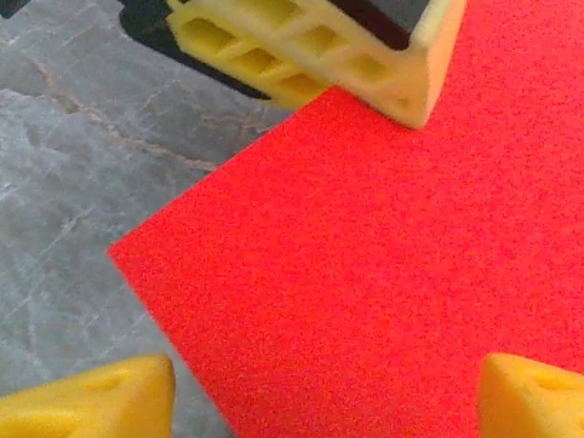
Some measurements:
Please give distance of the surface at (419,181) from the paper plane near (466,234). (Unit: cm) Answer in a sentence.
A string stretched from the surface at (419,181) to the paper plane near (466,234) would measure 1.6 centimetres.
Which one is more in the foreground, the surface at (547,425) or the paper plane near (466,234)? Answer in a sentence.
Of the surface at (547,425) and the paper plane near (466,234), the camera is closer to the surface at (547,425).
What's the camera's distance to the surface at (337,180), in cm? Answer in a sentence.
The photo places the surface at (337,180) at a depth of 11.2 centimetres.
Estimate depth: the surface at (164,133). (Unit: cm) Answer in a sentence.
From the lens, the surface at (164,133) is about 17.4 centimetres away.
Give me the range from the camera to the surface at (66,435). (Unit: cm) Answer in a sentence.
Looking through the camera, the surface at (66,435) is about 7.3 centimetres away.
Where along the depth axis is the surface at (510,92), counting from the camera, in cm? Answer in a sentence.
Measured from the camera, the surface at (510,92) is 14.0 centimetres away.
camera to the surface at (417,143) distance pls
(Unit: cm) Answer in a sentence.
In camera coordinates, the surface at (417,143) has a depth of 12.4 centimetres.
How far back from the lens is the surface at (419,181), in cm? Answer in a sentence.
The surface at (419,181) is at a depth of 12.1 centimetres.
